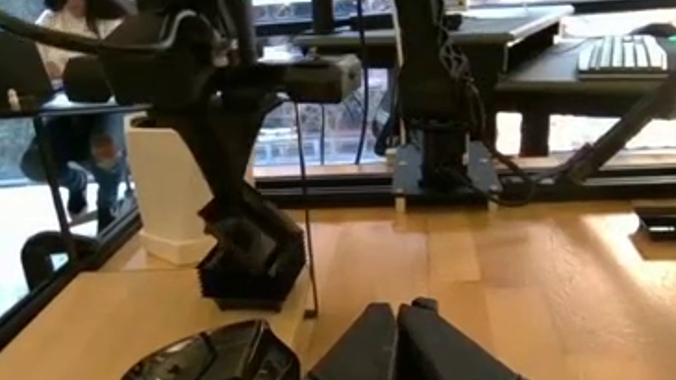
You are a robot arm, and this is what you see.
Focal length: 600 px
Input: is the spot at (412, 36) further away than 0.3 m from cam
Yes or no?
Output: yes
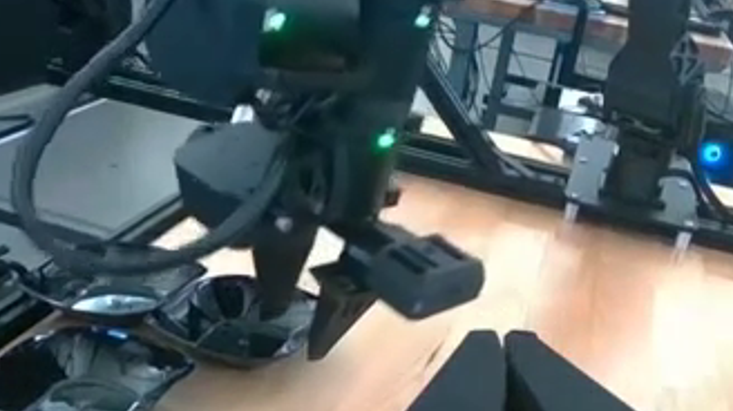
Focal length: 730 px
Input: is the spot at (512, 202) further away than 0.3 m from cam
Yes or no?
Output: yes
